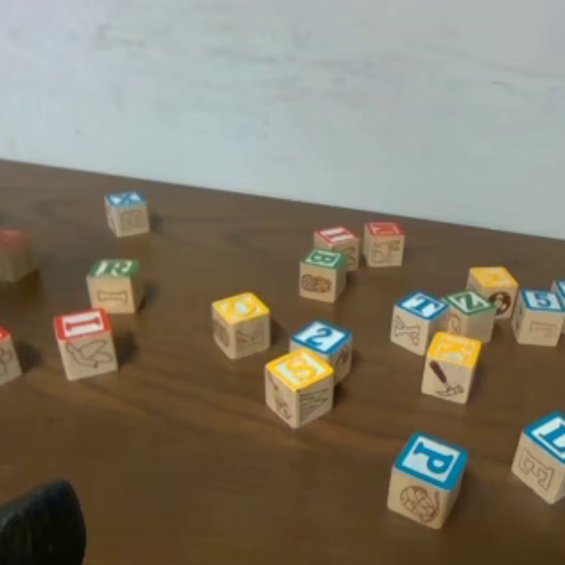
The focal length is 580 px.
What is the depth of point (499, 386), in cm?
39.3
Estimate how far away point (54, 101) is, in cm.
62.6
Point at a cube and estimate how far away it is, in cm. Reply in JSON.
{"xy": [431, 463], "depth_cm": 28.7}
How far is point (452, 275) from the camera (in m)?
0.519
